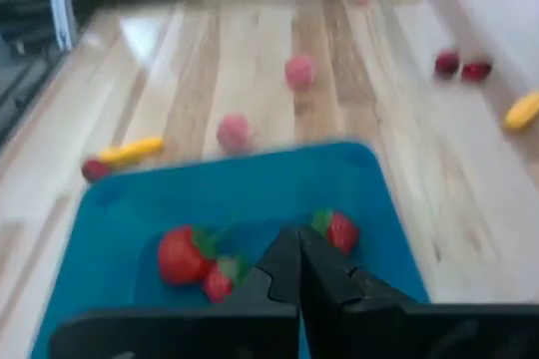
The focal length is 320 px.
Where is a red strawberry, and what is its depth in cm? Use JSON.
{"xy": [333, 224], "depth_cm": 21.4}
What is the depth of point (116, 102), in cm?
37.1
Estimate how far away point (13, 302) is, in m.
0.239
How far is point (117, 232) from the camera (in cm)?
22.5
